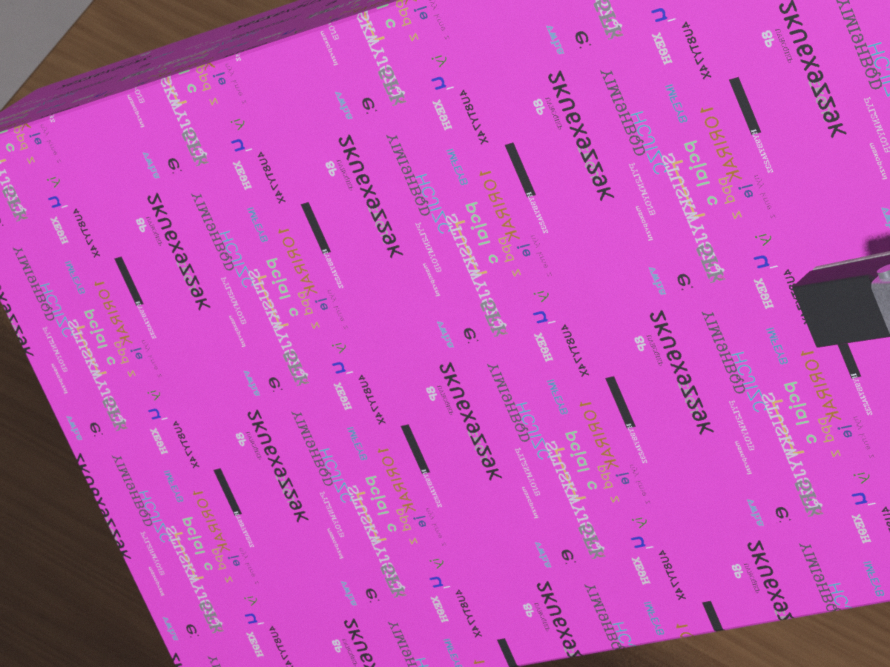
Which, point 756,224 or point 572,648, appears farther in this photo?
point 572,648

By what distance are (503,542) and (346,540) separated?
0.164 feet

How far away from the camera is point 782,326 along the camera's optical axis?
0.783 metres

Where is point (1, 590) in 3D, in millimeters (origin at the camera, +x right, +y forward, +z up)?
(-156, 1108, -90)

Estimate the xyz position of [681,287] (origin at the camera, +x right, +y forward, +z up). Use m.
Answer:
(0.059, 0.791, 0.012)

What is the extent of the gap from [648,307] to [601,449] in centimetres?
4.6

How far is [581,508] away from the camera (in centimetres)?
83.5

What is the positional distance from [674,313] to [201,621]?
197 mm

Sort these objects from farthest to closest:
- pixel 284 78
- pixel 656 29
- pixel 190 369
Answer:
pixel 190 369 > pixel 284 78 > pixel 656 29

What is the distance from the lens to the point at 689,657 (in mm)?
1098

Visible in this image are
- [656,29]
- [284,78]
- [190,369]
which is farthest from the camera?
[190,369]

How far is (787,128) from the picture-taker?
758 mm

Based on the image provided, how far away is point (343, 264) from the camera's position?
83.7 cm

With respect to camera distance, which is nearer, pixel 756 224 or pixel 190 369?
pixel 756 224

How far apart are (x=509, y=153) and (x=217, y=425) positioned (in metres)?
0.135

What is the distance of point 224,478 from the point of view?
2.916 ft

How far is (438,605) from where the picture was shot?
0.872 metres

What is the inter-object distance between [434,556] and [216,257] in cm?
10.1

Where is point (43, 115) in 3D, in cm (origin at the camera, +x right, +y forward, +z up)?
(-11.1, 87.0, 6.0)

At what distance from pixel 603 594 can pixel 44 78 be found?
1.507 ft

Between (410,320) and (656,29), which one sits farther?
(410,320)

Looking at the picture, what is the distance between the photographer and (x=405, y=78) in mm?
803

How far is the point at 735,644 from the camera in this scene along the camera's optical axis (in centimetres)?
110.1
